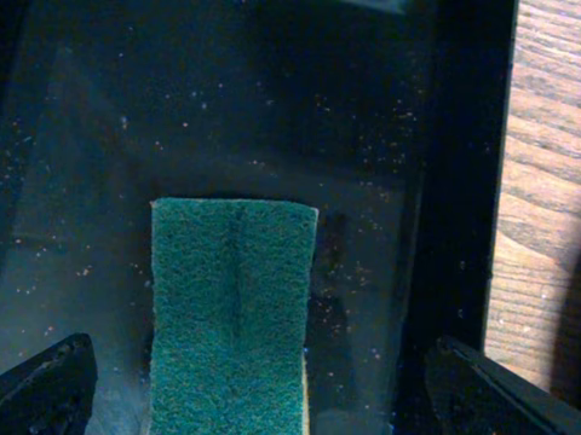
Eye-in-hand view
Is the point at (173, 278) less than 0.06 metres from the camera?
No
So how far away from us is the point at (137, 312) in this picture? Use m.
Approx. 0.143 metres
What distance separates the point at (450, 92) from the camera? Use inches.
Approx. 6.2 inches
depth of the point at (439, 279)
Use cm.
Approx. 13.9 centimetres
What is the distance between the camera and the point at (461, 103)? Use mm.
Approx. 148 millimetres
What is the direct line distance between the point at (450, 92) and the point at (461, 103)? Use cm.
Approx. 1.2 centimetres
